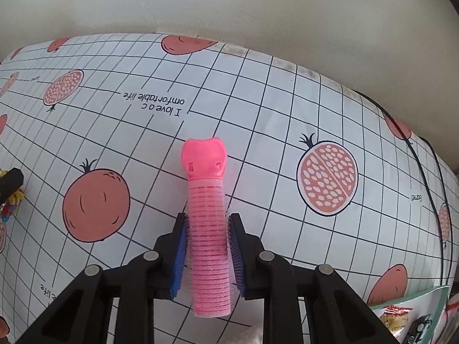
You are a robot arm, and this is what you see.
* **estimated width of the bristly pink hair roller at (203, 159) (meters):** 0.02
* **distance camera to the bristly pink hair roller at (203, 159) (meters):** 0.12
